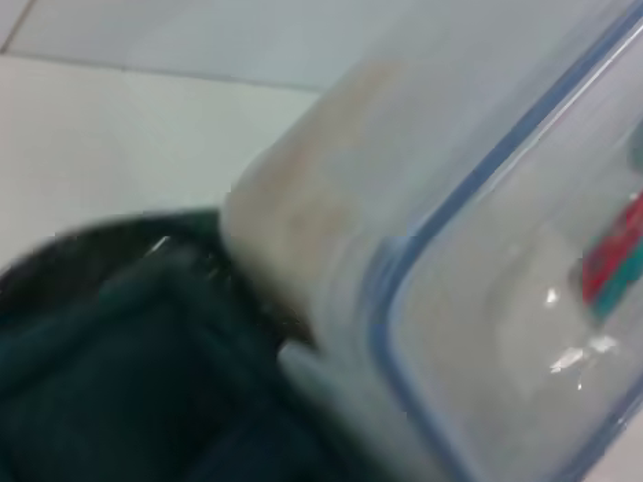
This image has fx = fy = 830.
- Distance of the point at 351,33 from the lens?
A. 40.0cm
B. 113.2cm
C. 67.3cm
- C.
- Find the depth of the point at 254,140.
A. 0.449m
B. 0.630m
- B.
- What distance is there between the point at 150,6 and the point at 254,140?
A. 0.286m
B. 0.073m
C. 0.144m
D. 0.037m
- C.
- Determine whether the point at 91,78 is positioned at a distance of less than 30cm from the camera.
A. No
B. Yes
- A.
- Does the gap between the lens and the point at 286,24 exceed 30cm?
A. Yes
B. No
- A.
